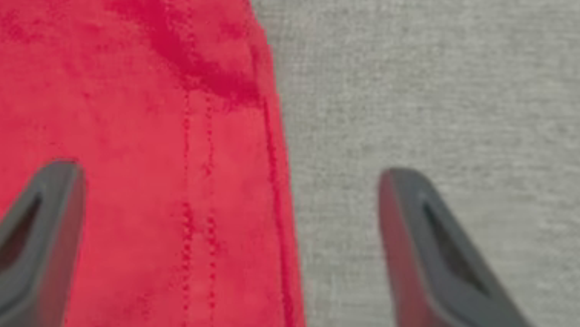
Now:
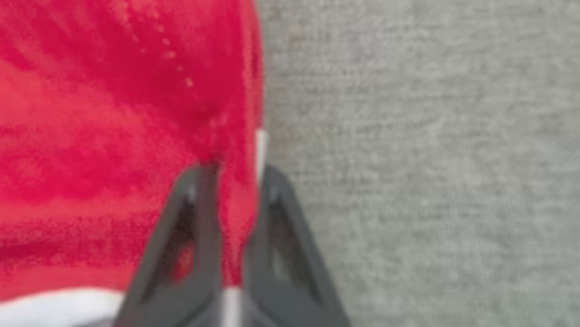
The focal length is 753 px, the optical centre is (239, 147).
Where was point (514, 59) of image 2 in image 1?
out of view
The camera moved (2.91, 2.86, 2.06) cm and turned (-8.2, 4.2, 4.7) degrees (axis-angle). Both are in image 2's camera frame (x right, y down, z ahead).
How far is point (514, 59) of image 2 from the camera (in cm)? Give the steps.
Match in image 1: out of view, so can't triangulate
Depth ~ 10.6 cm
